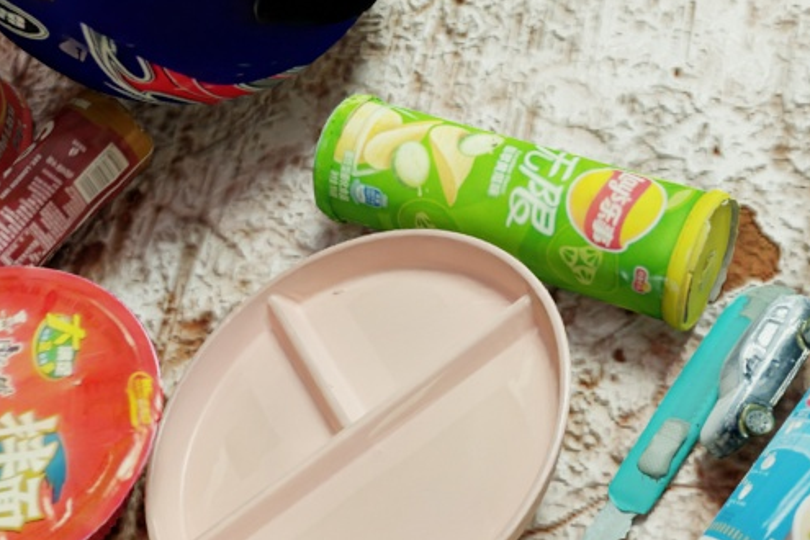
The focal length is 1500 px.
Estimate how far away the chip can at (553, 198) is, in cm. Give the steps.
Opposite edges: (314, 155), (728, 267)
True size across the line of sight: about 22.4 cm
Apparent size = sqrt((728 - 314)^2 + (267 - 155)^2) = 429 px
Depth = focal length * true size / apparent size = 1500 * 22.4 / 429 = 78.3 cm
